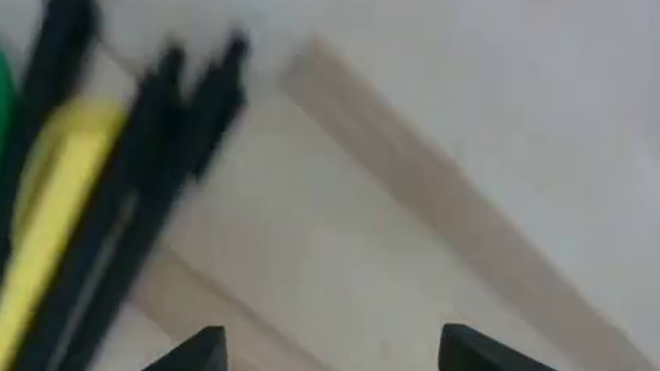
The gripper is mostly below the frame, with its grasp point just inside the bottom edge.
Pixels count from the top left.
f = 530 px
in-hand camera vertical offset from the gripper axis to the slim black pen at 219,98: 5 cm up.
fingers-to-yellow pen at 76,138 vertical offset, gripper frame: 4 cm up.
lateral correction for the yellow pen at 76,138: Left.
